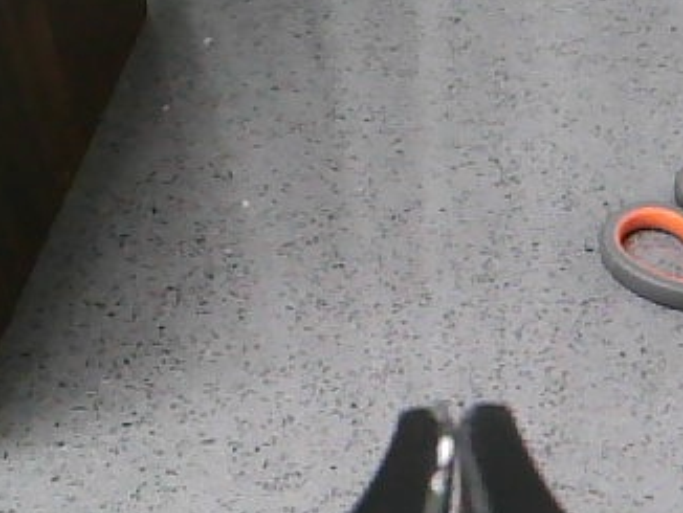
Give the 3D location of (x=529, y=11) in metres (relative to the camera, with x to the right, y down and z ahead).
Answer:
(0.090, -0.118, 0.482)

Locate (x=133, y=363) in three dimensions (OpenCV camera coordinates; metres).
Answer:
(-0.069, 0.036, 0.361)

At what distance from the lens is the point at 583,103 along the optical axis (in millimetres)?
434

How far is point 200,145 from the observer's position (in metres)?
0.43

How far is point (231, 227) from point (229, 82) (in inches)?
3.52

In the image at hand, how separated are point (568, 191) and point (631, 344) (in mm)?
77

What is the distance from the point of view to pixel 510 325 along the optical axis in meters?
0.36

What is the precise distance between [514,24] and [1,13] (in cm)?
23.2

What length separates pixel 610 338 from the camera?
1.147 feet

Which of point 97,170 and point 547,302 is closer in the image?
point 547,302

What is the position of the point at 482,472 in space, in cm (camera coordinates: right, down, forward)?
(1.3, 2.0, 9.6)

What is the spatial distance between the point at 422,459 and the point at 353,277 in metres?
0.28

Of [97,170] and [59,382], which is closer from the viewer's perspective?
[59,382]

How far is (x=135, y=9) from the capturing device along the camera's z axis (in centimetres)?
48.1

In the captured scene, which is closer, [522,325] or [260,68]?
[522,325]

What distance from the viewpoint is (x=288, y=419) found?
0.34m

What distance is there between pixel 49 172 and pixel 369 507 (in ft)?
1.08

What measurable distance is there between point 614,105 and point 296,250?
0.15 metres

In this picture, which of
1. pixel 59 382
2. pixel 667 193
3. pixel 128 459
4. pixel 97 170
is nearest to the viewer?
pixel 128 459

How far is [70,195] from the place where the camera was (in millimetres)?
417

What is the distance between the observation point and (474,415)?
109 millimetres

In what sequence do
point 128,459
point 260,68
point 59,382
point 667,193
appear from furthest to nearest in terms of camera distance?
point 260,68, point 667,193, point 59,382, point 128,459

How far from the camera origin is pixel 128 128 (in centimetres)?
44.3
